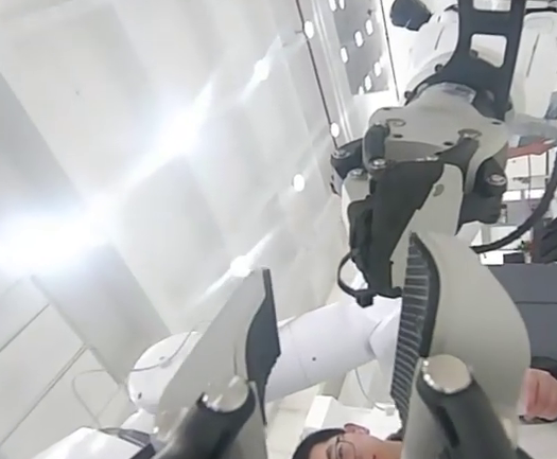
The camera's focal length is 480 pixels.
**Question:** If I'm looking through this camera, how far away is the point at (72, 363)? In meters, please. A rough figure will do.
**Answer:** The point at (72, 363) sits about 4.12 m away.

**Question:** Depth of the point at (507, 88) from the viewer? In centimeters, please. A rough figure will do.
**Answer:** Looks like 25 cm.

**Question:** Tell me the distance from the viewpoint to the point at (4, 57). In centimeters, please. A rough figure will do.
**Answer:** Looks like 384 cm.

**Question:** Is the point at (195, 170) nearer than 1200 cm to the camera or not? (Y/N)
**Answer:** Y

